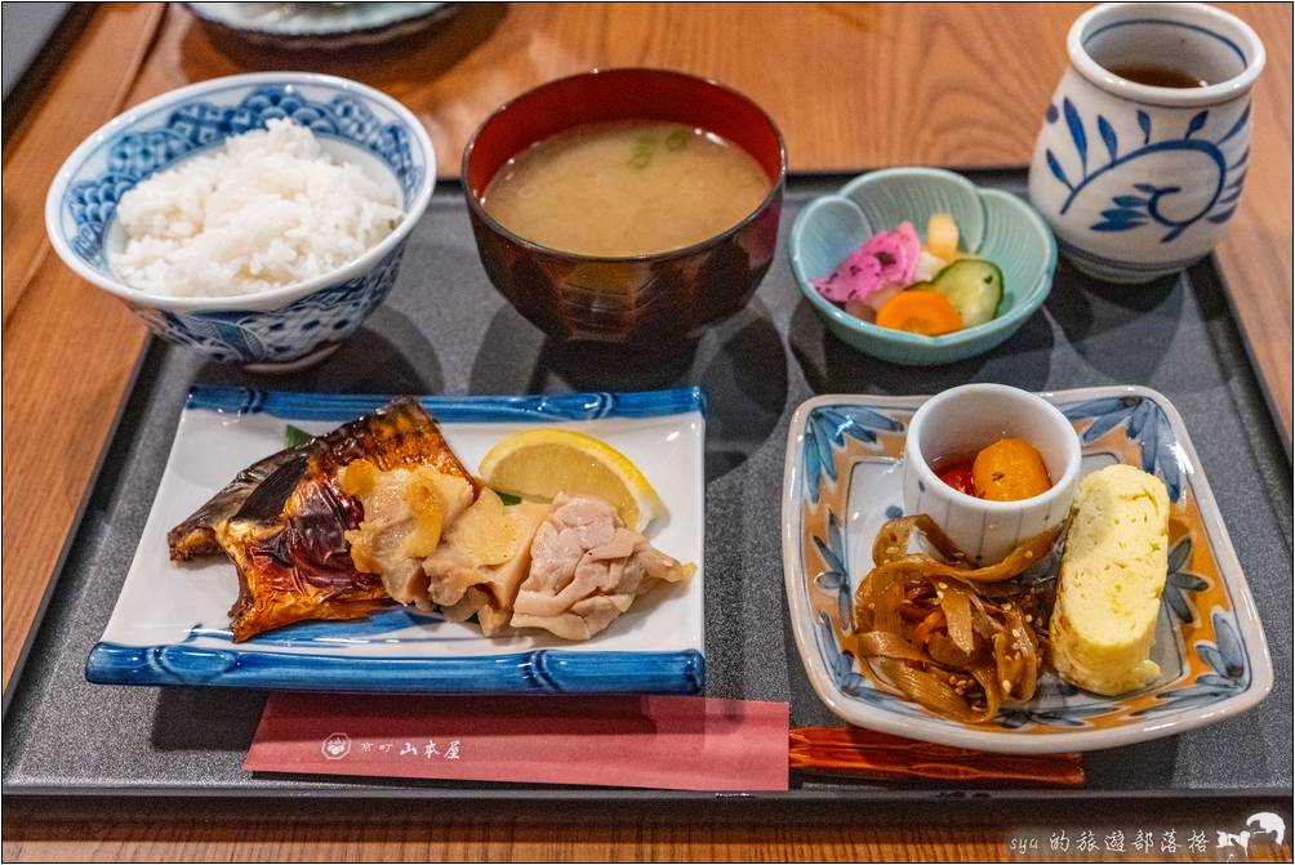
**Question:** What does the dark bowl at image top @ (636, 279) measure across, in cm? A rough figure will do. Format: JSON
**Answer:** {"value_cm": 11}

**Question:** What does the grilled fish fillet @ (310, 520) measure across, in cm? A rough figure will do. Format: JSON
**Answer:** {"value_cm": 6}

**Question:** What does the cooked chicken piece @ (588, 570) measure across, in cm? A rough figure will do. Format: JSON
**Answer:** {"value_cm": 5}

